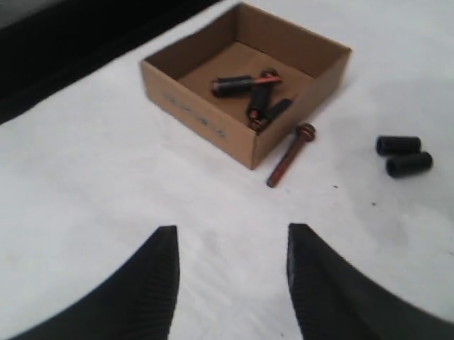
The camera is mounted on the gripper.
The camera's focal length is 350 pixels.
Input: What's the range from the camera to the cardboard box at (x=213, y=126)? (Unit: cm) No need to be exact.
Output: The camera is 31 centimetres from the cardboard box at (x=213, y=126).
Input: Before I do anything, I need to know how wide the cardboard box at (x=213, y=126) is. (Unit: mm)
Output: 152 millimetres
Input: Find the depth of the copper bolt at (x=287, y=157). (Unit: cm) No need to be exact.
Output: Estimated at 32 centimetres.
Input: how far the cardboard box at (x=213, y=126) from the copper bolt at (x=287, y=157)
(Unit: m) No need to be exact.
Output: I'd say 0.07 metres.
